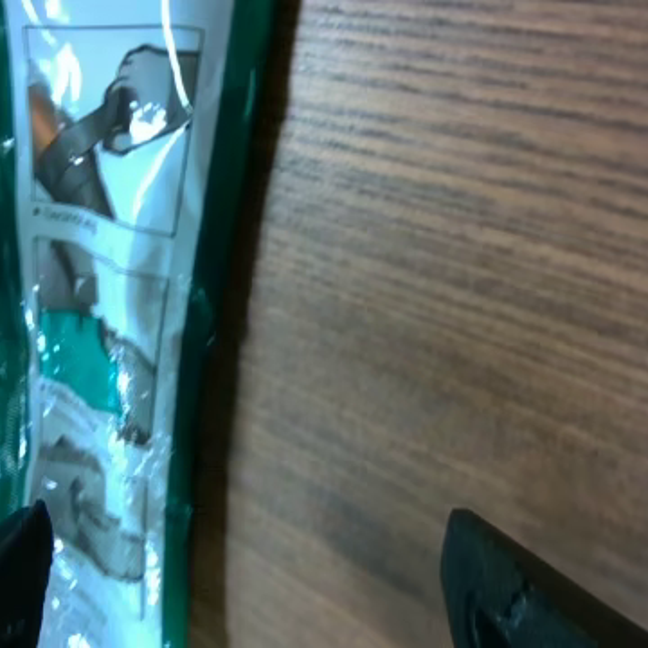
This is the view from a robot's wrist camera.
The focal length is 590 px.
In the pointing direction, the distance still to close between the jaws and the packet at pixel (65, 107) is 64 mm.
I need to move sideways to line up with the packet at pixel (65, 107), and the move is 40 mm left.
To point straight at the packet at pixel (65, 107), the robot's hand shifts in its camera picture up.
